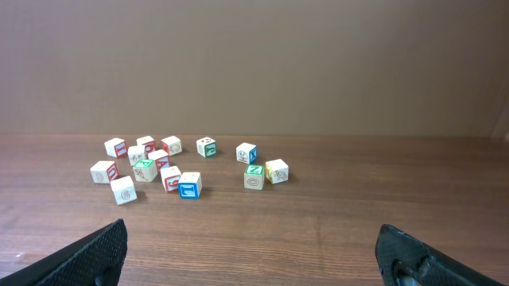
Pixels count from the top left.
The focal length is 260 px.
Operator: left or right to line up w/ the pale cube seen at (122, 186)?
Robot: left
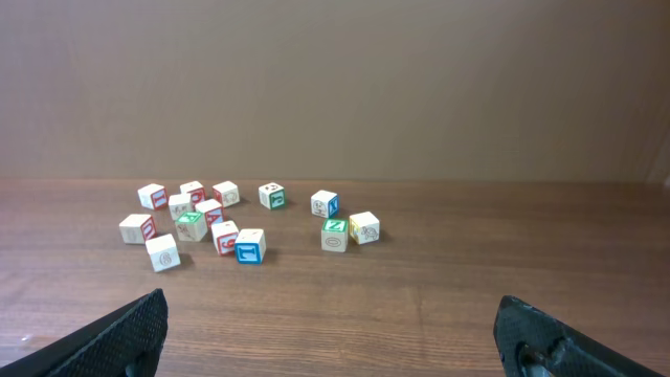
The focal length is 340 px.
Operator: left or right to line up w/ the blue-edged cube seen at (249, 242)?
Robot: left
